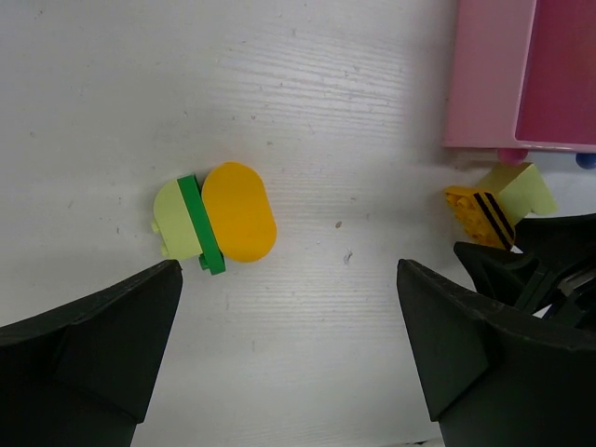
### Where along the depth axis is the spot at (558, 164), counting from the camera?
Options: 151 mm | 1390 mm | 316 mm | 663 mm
316 mm

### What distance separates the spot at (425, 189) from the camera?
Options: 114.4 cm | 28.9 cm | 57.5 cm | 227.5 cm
28.9 cm

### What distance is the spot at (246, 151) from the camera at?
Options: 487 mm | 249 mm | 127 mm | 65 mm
249 mm

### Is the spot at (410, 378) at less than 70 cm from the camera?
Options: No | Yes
Yes

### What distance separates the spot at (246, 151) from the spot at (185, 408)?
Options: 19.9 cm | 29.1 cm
19.9 cm

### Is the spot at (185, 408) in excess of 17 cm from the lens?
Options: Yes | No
Yes

